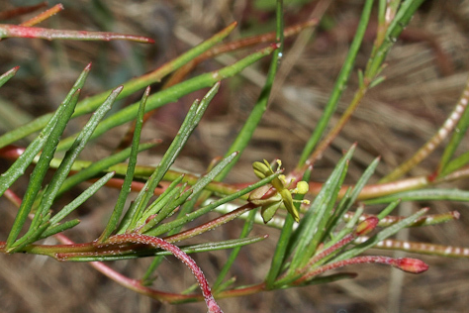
How far off is the yellow flower seen at (279, 194) from whoever took this picture? Roughly is fine. 8 cm
How much distance separates the camera from the reddish stem seen at (370, 260)? Roughly is fine. 9 cm
How far back from the lens is the red stem seen at (199, 275)? Roughly is fine. 7 cm
